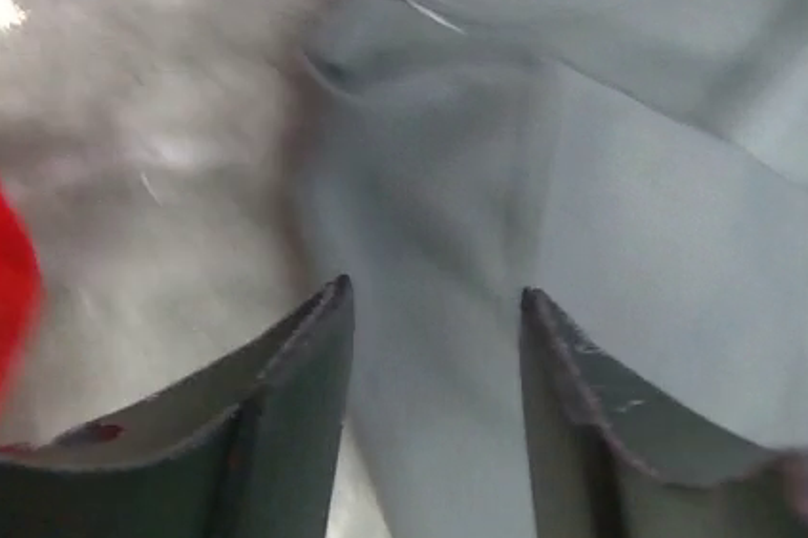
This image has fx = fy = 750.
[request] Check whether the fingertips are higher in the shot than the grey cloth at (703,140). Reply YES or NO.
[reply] NO.
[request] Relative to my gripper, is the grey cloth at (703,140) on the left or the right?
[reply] Right.
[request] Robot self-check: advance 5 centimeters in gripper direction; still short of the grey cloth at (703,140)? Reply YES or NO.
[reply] YES.
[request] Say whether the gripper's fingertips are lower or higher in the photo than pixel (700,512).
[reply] Higher.
